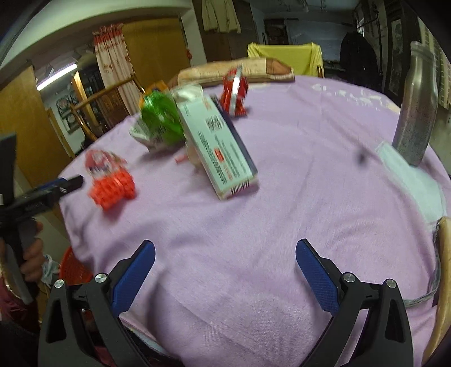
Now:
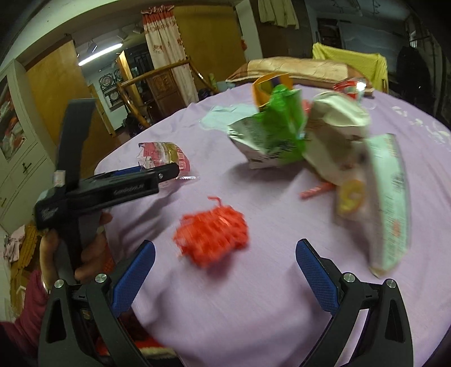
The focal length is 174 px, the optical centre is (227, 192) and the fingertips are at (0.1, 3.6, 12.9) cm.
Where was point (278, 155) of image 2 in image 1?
[160, 139]
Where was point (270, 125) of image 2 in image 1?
[146, 119]
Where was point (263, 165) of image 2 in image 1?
[157, 149]
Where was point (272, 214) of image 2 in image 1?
[156, 176]
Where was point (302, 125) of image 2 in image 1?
[177, 114]
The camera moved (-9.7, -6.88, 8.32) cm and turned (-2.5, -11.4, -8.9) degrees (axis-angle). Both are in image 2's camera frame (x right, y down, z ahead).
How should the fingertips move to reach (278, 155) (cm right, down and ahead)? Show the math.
In image 1: (160, 139)
Lens distortion: too large to triangulate
Estimated depth ≈ 18.9 cm
Right of the camera ≈ 5.8 cm
Down from the camera ≈ -4.2 cm
From the fingertips = (right, down, depth) - fingertips = (5.8, -4.2, 18.9) - (0.1, 3.6, 12.9) = (5.7, -7.8, 6.0) cm
Between the fingers? no
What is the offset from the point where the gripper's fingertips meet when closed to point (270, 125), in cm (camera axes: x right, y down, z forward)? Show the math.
In image 1: (146, 119)
Lens distortion: too large to triangulate
Estimated depth ≈ 16.0 cm
Right of the camera ≈ 4.3 cm
Down from the camera ≈ -6.7 cm
From the fingertips = (right, down, depth) - fingertips = (4.3, -6.7, 16.0) - (0.1, 3.6, 12.9) = (4.2, -10.3, 3.1) cm
Between the fingers? no
